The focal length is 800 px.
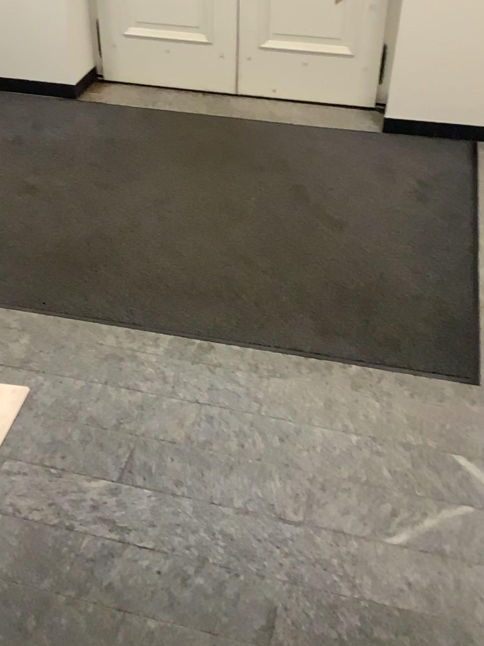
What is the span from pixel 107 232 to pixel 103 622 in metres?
1.96

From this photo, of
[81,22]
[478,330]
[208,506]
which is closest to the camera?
[208,506]

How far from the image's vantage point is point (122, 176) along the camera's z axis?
415 centimetres

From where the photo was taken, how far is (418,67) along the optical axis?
14.0ft

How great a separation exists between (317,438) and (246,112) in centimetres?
265

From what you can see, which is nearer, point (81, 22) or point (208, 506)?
point (208, 506)

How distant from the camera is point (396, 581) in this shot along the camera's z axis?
234 cm

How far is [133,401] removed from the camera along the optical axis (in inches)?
114

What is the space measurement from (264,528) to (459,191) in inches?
91.7

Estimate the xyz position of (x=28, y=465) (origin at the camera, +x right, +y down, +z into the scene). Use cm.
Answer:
(-70, 47, 266)

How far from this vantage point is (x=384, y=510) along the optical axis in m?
2.54

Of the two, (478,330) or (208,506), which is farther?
(478,330)

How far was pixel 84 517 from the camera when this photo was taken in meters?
2.49

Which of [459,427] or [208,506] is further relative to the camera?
[459,427]

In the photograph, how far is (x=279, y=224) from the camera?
12.5 feet

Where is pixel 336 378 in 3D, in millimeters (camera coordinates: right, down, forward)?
(349, 205, 3000)

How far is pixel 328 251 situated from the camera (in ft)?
11.9

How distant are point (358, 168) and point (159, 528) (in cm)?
246

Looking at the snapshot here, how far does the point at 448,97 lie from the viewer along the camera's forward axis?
170 inches

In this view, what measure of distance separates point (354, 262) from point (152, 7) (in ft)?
7.24

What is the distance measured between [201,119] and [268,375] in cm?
222

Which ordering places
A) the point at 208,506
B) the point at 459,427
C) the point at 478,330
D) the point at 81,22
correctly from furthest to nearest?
the point at 81,22
the point at 478,330
the point at 459,427
the point at 208,506

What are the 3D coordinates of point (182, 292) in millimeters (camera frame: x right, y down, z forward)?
(-252, -129, 3375)
